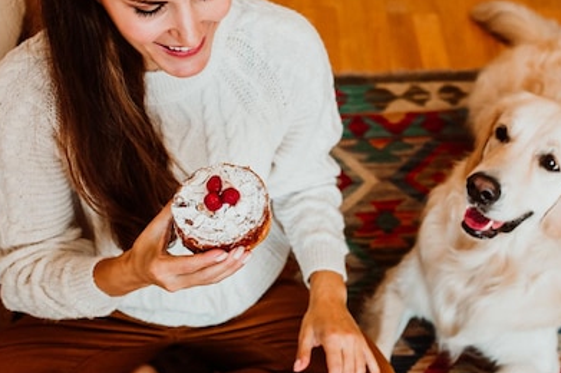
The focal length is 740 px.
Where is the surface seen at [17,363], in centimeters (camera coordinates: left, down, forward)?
(42, 29, 124)

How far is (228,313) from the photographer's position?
51.3 inches

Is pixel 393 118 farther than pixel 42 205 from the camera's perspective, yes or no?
Yes

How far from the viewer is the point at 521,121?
4.29 ft

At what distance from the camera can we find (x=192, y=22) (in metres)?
0.93

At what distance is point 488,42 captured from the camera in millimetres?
2303

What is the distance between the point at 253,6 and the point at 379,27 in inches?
50.1

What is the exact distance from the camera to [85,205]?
1.19 meters

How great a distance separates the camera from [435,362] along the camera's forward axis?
62.0 inches

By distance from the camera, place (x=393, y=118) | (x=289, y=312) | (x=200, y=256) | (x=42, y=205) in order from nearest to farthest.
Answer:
(x=200, y=256) → (x=42, y=205) → (x=289, y=312) → (x=393, y=118)

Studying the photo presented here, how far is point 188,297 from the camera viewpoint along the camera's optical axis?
126cm

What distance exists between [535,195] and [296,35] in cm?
51

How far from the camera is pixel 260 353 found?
52.4 inches

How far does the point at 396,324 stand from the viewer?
1.54 m

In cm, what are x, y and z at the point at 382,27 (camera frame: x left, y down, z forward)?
(-33, -52, 237)

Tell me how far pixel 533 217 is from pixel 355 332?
420 millimetres

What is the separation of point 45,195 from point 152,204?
157mm

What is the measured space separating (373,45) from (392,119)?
1.17 feet

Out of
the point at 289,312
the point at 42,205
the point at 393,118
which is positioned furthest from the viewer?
the point at 393,118

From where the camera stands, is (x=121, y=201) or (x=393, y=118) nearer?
(x=121, y=201)

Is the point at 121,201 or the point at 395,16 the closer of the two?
the point at 121,201

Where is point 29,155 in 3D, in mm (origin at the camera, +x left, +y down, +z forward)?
(360, -45, 1093)

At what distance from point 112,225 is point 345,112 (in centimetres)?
104
